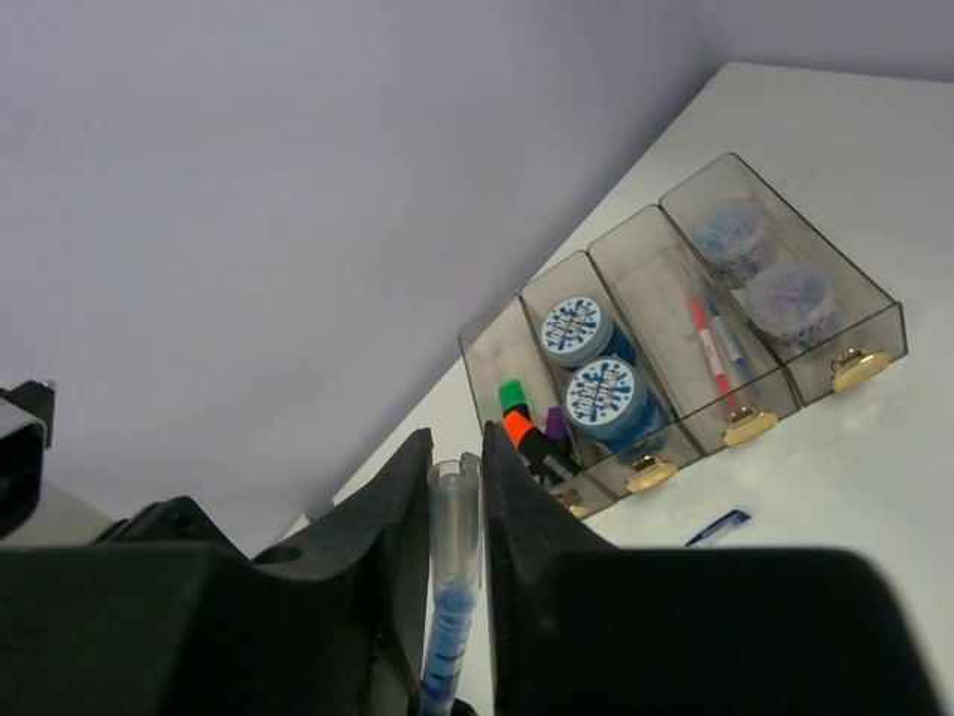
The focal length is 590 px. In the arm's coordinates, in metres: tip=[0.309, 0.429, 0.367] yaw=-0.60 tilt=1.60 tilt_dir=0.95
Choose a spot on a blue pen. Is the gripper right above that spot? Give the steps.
Blue pen: at (720, 324)
Spot straight below the gripper: (772, 695)
Gap right in the image ≈ 0.052 m (measured parallel to the ground, though from here the point appears left of the landing spot)
Gap up in the image ≈ 0.273 m
Image right, in the arm's axes = (cos(yaw), sin(yaw)) = (cos(-0.60), sin(-0.60)) = (0.825, -0.565)
Image up, in the arm's axes = (-sin(yaw), cos(yaw)) = (0.565, 0.825)
Move = gap right * image right + gap up * image up = 0.052 * (0.825, -0.565) + 0.273 * (0.565, 0.825) = (0.197, 0.196) m
Goal = tip + move = (0.309, 0.429) + (0.197, 0.196) = (0.506, 0.625) m
Distance to move = sqrt(0.197^2 + 0.196^2) = 0.278 m
Lined up (within 0.02 m)? 0.278 >= 0.02, so no
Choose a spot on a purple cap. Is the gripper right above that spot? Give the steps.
Purple cap: at (558, 431)
Spot straight below the gripper: (772, 695)
Gap right in the image ≈ -0.107 m
Gap up in the image ≈ 0.218 m
Image right, in the arm's axes = (cos(yaw), sin(yaw)) = (cos(-0.60), sin(-0.60)) = (0.825, -0.565)
Image up, in the arm's axes = (-sin(yaw), cos(yaw)) = (0.565, 0.825)
Move = gap right * image right + gap up * image up = -0.107 * (0.825, -0.565) + 0.218 * (0.565, 0.825) = (0.035, 0.240) m
Goal = tip + move = (0.309, 0.429) + (0.035, 0.240) = (0.344, 0.669) m
Distance to move = sqrt(0.035^2 + 0.240^2) = 0.243 m
Lined up (within 0.02 m)? 0.243 >= 0.02, so no
